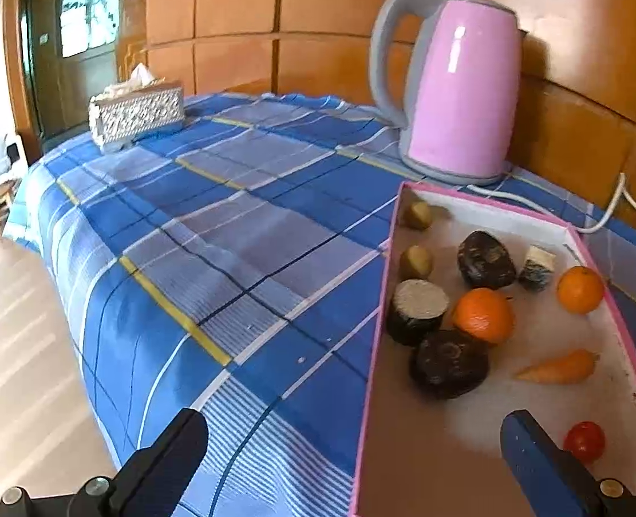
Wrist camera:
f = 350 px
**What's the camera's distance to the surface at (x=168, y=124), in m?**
About 0.564 m

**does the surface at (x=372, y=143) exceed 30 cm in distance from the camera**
Yes

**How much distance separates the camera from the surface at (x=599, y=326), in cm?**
About 20.8 cm

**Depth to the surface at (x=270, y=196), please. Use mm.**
About 364 mm

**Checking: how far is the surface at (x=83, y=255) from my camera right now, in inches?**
About 11.6 in

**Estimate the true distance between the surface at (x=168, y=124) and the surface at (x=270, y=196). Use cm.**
About 34.9 cm

